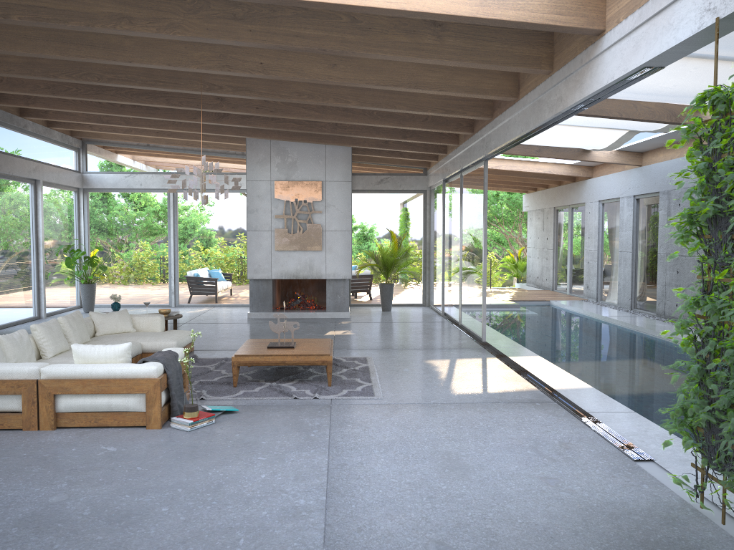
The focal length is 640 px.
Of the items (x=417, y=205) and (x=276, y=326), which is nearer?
(x=276, y=326)

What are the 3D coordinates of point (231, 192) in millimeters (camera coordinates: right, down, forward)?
(-3057, -1873, 14380)

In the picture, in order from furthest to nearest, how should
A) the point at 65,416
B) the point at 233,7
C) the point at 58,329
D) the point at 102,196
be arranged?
1. the point at 102,196
2. the point at 58,329
3. the point at 233,7
4. the point at 65,416

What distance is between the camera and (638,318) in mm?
12420

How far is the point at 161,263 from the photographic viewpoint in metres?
14.4

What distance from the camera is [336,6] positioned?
4740mm

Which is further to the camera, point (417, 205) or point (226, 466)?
point (417, 205)

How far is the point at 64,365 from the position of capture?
523 cm

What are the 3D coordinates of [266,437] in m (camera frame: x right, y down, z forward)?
(-0.79, 1.28, 4.99)

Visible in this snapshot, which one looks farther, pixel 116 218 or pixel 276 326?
pixel 116 218

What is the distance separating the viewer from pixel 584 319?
12.8m

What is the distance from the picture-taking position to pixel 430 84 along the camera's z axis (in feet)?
23.3

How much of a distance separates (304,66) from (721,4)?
14.9ft

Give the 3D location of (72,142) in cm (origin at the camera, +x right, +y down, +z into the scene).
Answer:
(-634, -286, 1365)

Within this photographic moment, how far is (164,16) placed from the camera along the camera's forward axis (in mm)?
5780

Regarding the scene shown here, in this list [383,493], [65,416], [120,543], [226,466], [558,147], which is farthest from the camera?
[558,147]

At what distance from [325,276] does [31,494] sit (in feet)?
28.8

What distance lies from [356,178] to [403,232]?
5.37 feet

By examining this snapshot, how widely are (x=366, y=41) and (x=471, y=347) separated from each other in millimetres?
4812

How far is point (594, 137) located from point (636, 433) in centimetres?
786

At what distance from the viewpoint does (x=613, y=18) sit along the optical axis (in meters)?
4.66

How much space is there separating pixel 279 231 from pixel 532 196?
11084 mm

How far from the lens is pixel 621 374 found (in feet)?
25.1
